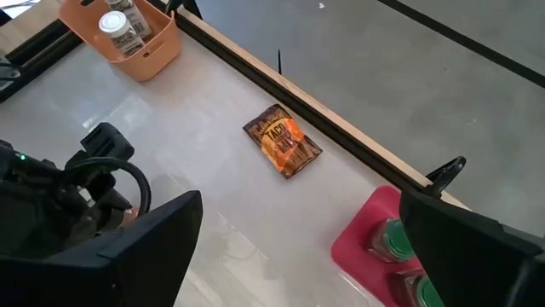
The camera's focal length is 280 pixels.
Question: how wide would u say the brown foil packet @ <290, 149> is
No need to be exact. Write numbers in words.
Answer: seventy-two millimetres

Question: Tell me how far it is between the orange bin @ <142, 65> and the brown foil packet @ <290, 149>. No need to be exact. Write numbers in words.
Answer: three hundred four millimetres

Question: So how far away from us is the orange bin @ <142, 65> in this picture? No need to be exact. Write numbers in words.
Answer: four hundred eighty-eight millimetres

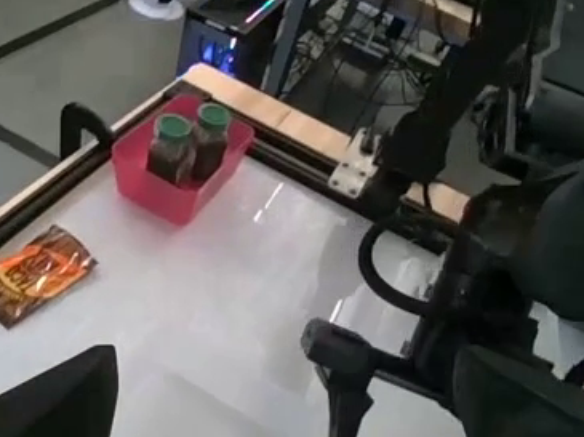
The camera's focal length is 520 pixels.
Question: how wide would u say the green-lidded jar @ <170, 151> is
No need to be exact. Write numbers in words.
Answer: fifty-four millimetres

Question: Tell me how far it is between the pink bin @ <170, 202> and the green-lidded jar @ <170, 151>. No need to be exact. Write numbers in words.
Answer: sixty-four millimetres

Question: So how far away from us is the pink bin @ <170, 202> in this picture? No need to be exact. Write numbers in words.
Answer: six hundred sixty-two millimetres

